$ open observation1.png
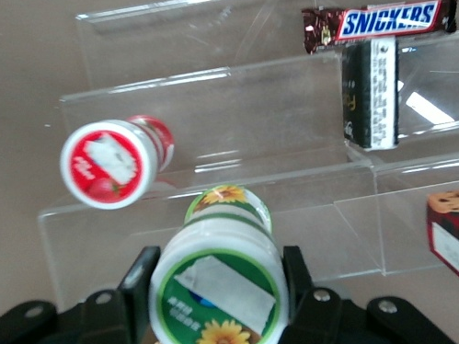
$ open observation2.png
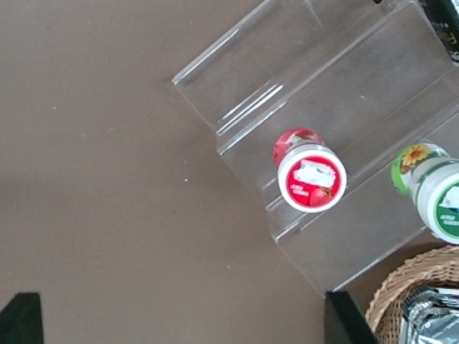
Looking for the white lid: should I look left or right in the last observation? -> right
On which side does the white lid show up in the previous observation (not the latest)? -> left
